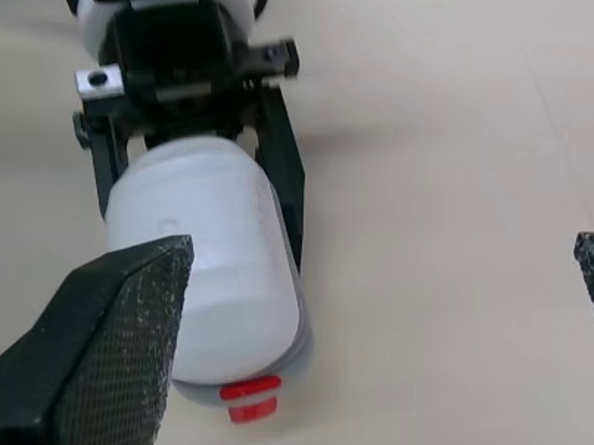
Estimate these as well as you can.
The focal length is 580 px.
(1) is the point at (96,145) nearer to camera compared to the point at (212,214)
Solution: no
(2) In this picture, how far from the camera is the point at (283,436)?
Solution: ~0.174 metres
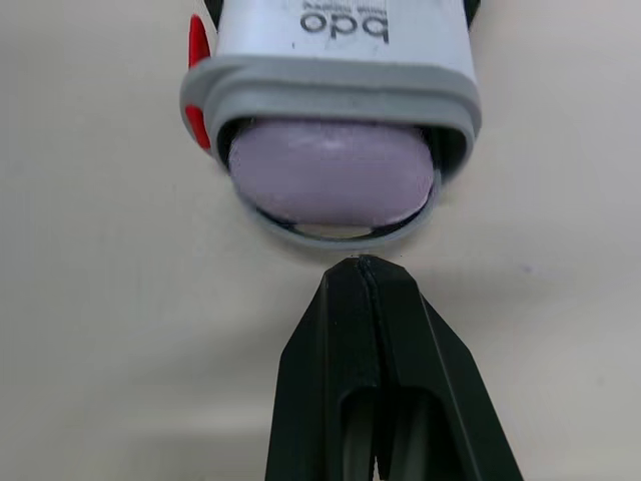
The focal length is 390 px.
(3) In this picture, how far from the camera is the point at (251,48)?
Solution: ~0.085 metres
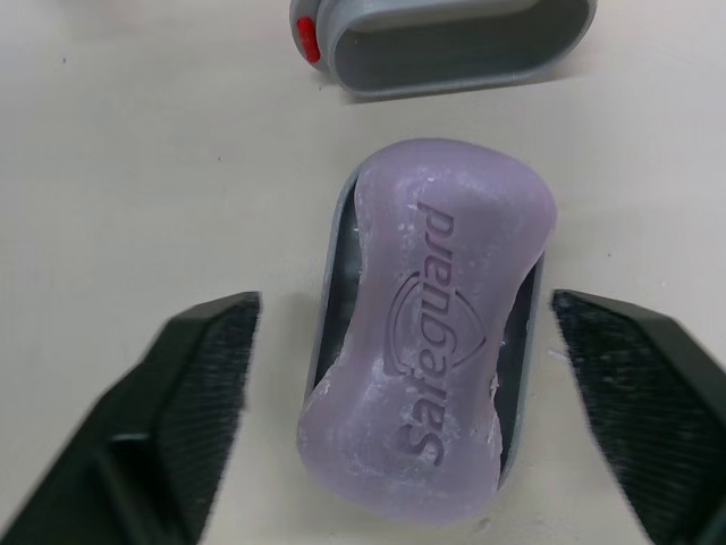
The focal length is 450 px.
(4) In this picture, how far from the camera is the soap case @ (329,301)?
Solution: ~0.114 metres
